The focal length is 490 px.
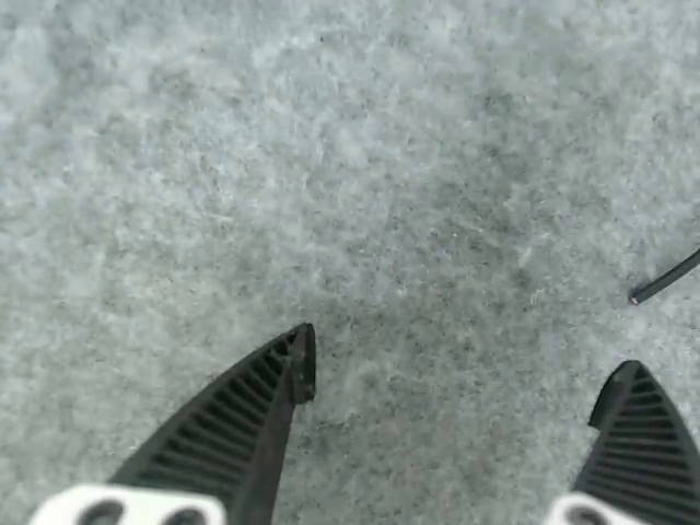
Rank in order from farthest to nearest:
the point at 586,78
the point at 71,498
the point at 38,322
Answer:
the point at 586,78
the point at 38,322
the point at 71,498

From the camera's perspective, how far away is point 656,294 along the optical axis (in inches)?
6.09

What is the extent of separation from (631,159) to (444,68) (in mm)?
66

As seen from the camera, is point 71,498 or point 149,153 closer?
point 71,498

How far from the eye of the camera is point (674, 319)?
0.156 m

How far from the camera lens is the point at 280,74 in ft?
0.441

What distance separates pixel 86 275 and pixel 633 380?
0.131m

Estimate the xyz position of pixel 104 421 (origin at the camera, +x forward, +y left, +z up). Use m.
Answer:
(0.123, 0.063, -0.039)

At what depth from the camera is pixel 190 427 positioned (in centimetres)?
9.1

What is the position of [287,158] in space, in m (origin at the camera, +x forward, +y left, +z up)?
(0.134, 0.020, 0.029)

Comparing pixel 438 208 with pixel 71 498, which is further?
pixel 438 208

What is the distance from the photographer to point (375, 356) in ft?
0.449

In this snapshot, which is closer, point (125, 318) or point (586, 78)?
point (125, 318)

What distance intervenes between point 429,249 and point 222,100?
0.228 ft

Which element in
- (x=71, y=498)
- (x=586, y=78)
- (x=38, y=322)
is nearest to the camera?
(x=71, y=498)

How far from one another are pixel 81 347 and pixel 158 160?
0.166 feet

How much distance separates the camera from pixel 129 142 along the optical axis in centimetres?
12.7

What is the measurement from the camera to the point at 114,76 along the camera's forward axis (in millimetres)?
126

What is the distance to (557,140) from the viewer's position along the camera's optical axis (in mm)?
150

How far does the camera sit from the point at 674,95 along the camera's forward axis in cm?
15.9

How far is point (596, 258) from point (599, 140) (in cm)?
3.7

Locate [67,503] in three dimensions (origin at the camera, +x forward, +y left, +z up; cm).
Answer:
(7.0, 4.1, -3.4)
